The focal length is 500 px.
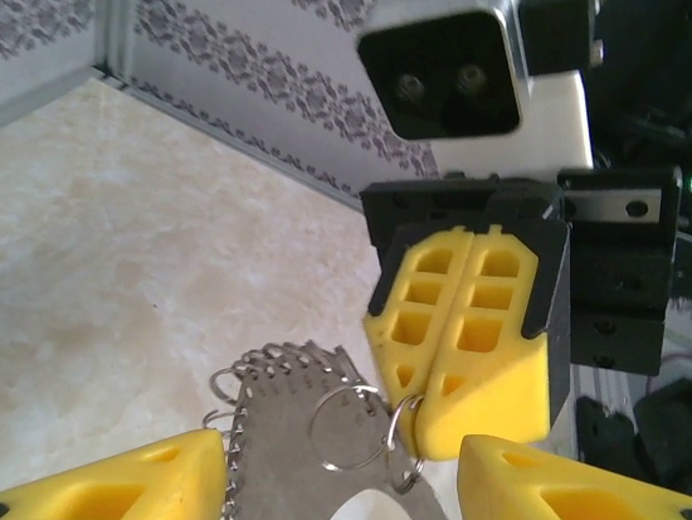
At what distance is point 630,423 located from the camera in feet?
1.837

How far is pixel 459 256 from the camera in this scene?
5.65 inches

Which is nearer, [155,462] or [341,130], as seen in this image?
[155,462]

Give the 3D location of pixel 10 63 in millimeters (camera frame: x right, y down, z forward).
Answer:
(-387, -227, 567)

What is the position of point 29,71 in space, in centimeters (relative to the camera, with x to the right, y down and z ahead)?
(-38.4, -22.9, 59.7)

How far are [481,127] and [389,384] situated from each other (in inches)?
3.16

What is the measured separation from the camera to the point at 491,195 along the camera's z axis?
0.527ft

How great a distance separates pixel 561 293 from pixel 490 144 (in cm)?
6.0

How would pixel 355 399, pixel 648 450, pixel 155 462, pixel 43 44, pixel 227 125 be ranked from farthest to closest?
1. pixel 227 125
2. pixel 43 44
3. pixel 648 450
4. pixel 355 399
5. pixel 155 462

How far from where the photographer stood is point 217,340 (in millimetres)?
453

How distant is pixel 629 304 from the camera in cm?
16.0

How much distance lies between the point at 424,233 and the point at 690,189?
0.433 feet

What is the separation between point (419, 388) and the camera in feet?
0.402

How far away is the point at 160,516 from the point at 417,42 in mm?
123

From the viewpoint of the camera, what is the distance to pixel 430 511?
0.115m

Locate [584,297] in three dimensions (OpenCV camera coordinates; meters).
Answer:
(0.080, 0.013, 0.166)

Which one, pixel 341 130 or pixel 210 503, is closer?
pixel 210 503

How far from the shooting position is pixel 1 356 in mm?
373

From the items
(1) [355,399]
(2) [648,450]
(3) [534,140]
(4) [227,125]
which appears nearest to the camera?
(1) [355,399]

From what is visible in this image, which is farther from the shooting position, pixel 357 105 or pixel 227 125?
pixel 227 125

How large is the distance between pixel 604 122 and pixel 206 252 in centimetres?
40.8

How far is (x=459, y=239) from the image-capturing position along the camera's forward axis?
14.7 centimetres

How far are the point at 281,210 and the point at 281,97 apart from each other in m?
0.188
